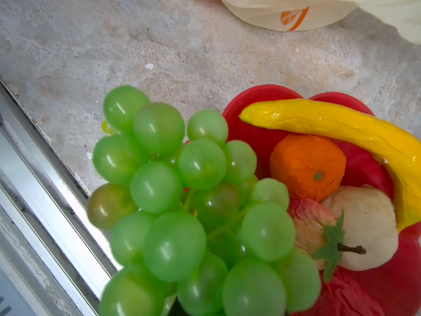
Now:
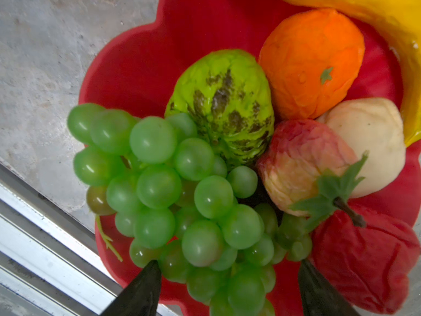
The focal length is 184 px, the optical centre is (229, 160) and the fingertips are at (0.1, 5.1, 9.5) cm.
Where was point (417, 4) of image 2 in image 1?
[378, 140]
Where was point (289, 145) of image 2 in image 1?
[296, 212]
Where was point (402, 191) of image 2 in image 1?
[407, 269]
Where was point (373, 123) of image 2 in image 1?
[369, 212]
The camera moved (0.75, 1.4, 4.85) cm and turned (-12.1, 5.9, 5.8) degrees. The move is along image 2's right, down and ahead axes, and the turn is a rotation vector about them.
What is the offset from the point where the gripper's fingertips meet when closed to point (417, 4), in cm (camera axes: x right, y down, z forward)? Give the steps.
In image 1: (378, 140)
Lens distortion: small, but non-square pixels can throw off triangulation
Depth: about 9.7 cm
Right of the camera: about 9.9 cm
Down from the camera: about -7.7 cm
From the fingertips = (right, down, depth) - fingertips = (9.9, -7.7, 9.7) - (0.1, 5.1, 9.5) = (9.8, -12.8, 0.2) cm
If I closed now, would that point be between the fingertips? no
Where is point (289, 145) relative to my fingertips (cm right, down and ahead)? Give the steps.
In image 1: (296, 212)
Lens distortion: small, but non-square pixels can throw off triangulation
Depth: about 9.9 cm
Right of the camera = (x - centre x) * depth / focal length = (289 - 229) * 9.9 / 184 = 3.2 cm
Down from the camera = (y - centre y) * depth / focal length = (145 - 160) * 9.9 / 184 = -0.8 cm
From the fingertips = (right, down, depth) - fingertips = (3.2, -0.8, 9.9) - (0.1, 5.1, 9.5) = (3.1, -5.9, 0.4) cm
If I closed now, would that point be between the fingertips? no
